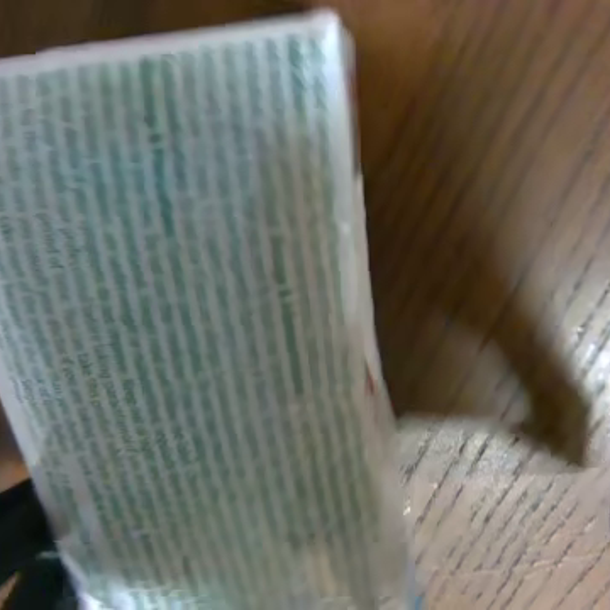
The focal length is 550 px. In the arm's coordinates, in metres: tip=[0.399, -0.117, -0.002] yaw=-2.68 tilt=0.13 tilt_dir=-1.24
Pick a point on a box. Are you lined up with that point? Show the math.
Box: at (173, 305)
Where the gripper would land: (354, 471)
Error right in the picture ≈ -0.024 m
Error up in the picture ≈ 0.040 m
Picture right, in the arm's axes = (cos(yaw), sin(yaw)) = (cos(-2.68), sin(-2.68)) = (-0.895, -0.445)
Picture up, in the arm's axes = (-sin(yaw), cos(yaw)) = (0.445, -0.895)
Move = error right · picture right + error up · picture up = -0.024 · (-0.895, -0.445) + 0.040 · (0.445, -0.895) = (0.039, -0.025) m
Goal = tip + move = (0.399, -0.117) + (0.039, -0.025) = (0.438, -0.142) m
Distance to move = √(0.039² + (-0.025)²) = 0.046 m
Lined up (within 0.02 m)? 0.046 ≥ 0.02, so no
